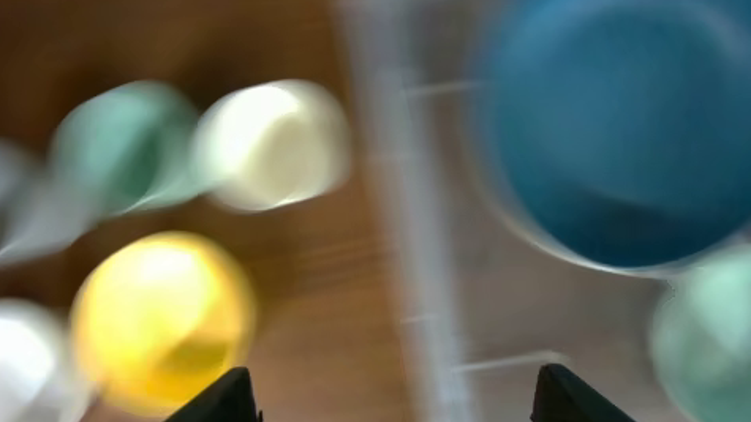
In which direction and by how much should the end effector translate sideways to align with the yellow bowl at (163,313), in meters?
Close to 0.185 meters left.

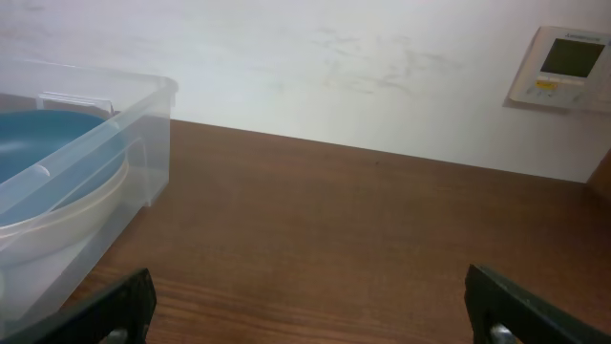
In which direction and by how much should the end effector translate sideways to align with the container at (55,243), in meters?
Close to 0.199 meters left.

